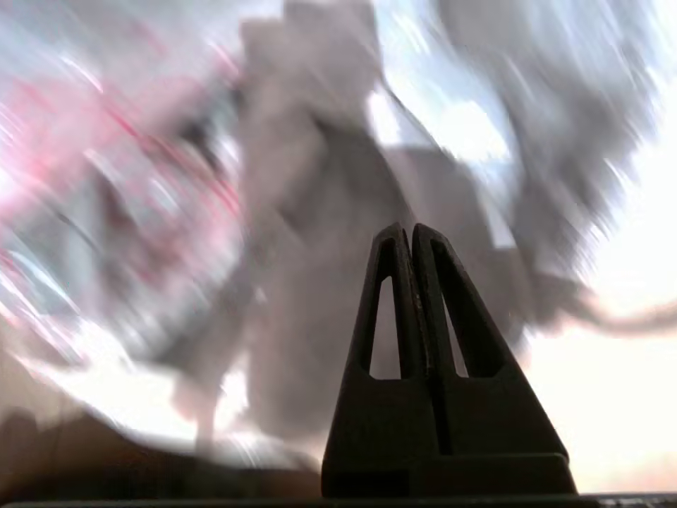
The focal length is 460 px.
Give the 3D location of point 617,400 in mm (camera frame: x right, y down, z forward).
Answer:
(312, 164, 482)

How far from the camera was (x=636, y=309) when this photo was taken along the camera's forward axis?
44.2 cm

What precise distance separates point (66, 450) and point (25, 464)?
57 millimetres

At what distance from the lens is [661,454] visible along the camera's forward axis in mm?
505

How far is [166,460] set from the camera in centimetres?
52.7

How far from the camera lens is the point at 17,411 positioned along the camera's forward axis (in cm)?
53.3

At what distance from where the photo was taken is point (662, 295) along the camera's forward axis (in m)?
0.44

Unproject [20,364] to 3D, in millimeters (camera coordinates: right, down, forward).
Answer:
(-339, 118, 510)

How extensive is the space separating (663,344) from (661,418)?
0.10 metres

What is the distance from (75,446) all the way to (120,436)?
2.42 inches

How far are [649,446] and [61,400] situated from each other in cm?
67.4

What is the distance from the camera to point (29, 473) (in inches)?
22.20

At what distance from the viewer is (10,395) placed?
52.5 centimetres

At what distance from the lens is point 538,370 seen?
473mm

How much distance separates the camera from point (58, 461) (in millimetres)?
555

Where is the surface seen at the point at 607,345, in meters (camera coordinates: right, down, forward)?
(0.286, 0.097, 0.459)
